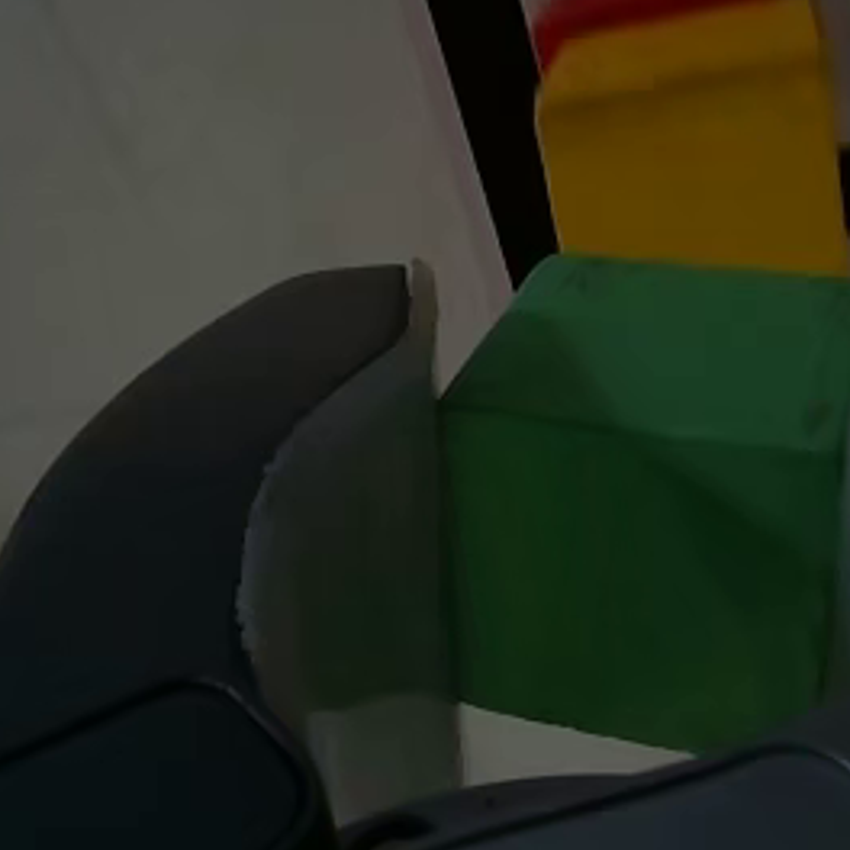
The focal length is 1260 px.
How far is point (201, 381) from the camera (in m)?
0.095
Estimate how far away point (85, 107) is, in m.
0.275
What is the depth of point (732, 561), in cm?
10.3
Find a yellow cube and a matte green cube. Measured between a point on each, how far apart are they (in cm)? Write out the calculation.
Yellow cube: pixel (687, 127), depth ≈ 18.8 cm
Matte green cube: pixel (645, 429), depth ≈ 10.2 cm
Difference across the image ≈ 4.8 cm
Depth difference = 18.8 - 10.2 = 8.6 cm
Straight-line distance = sqrt(difference across the image^2 + depth difference^2) = sqrt(4.8^2 + 8.6^2) = 9.8 cm
